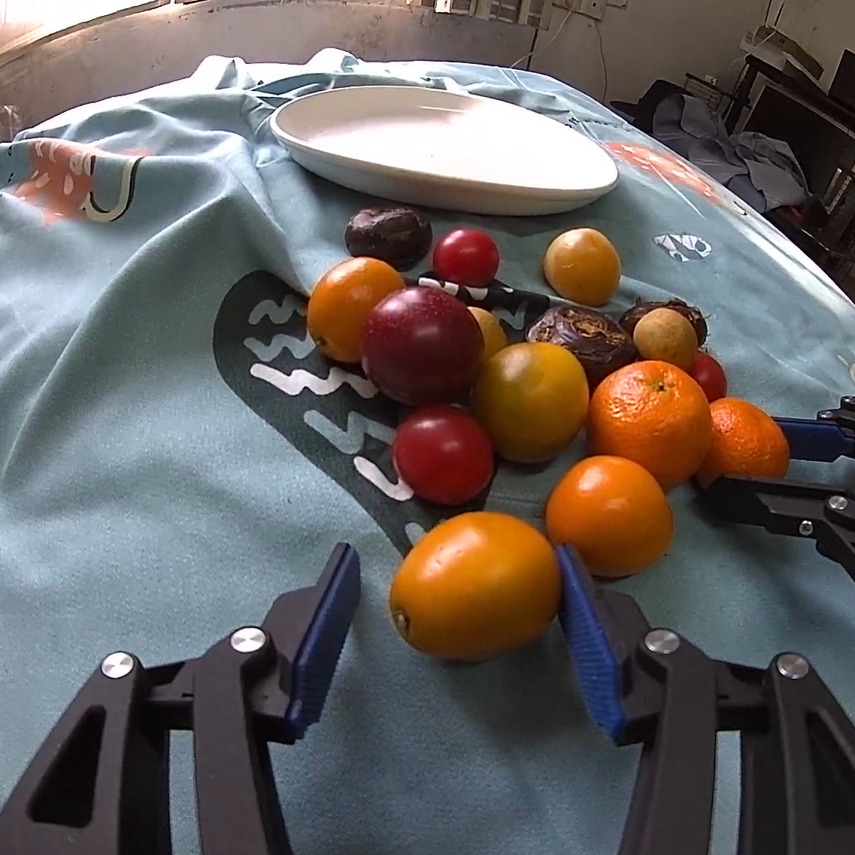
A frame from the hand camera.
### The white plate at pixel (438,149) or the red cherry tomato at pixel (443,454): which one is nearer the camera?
The red cherry tomato.

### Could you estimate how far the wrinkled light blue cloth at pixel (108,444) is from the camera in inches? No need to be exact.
5 inches.

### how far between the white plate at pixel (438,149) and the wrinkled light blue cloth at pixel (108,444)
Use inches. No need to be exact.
12 inches.

